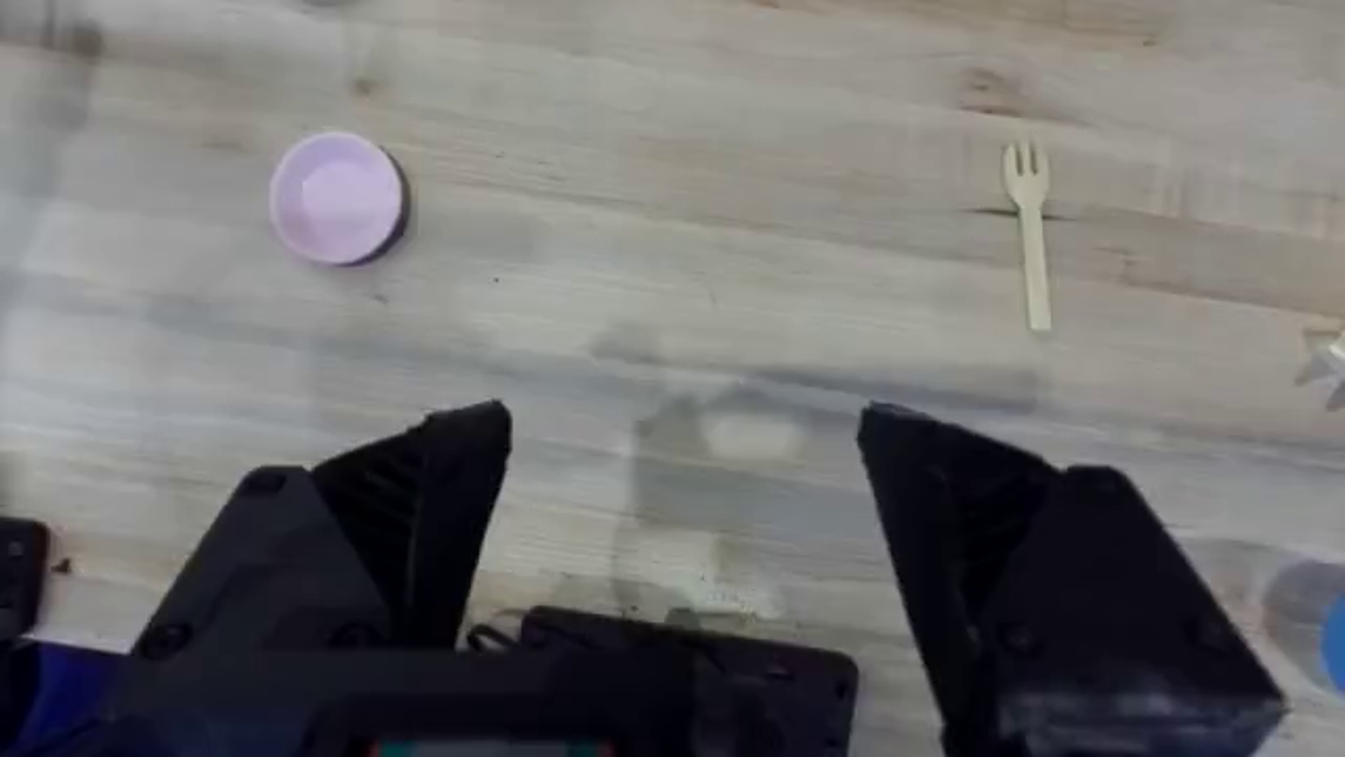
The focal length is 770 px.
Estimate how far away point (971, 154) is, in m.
0.465
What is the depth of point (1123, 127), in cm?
46.4
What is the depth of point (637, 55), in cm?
46.9
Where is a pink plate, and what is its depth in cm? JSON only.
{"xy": [339, 192], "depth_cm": 46.7}
